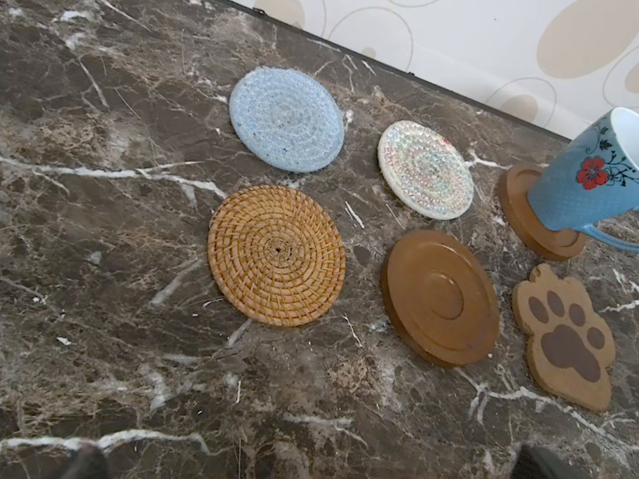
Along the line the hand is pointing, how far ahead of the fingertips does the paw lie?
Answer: 0.24 m
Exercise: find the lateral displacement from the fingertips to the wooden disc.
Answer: 0.11 m right
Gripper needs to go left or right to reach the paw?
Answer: Right
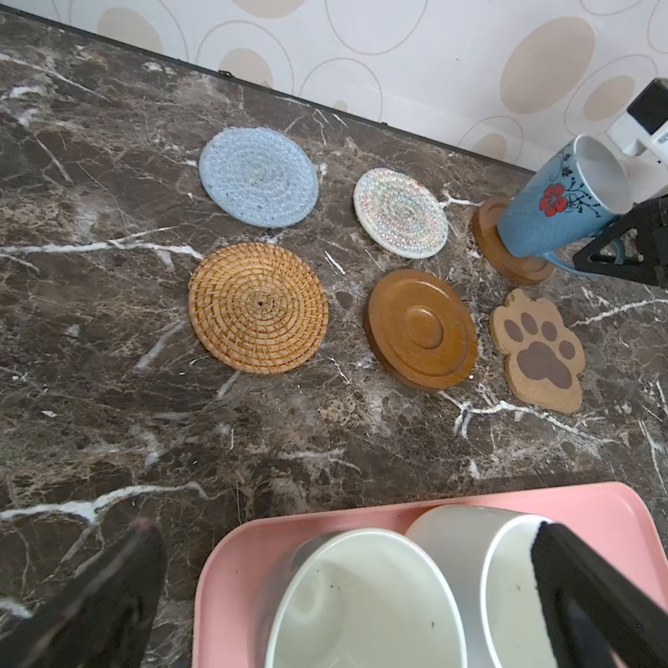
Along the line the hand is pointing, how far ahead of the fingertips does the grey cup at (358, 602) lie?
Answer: 0.07 m
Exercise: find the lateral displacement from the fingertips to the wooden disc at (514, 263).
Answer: 0.19 m right
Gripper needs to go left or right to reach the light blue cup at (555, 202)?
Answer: Right
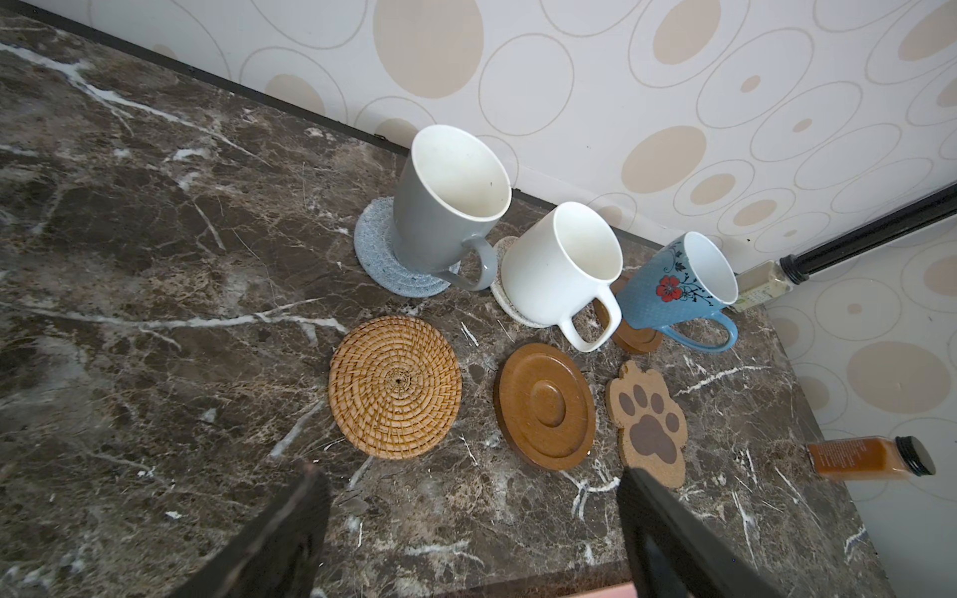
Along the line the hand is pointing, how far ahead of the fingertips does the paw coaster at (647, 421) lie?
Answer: 0.21 m
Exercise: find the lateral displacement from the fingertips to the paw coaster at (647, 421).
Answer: 0.19 m right
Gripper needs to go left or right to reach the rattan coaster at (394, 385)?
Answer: Left
